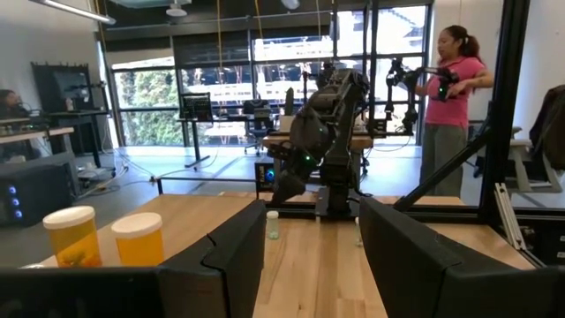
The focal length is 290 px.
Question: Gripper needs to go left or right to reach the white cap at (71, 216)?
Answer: left

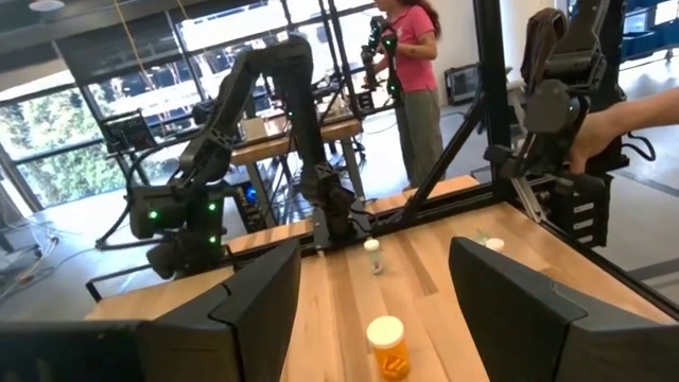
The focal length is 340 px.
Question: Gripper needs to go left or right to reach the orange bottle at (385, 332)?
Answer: right

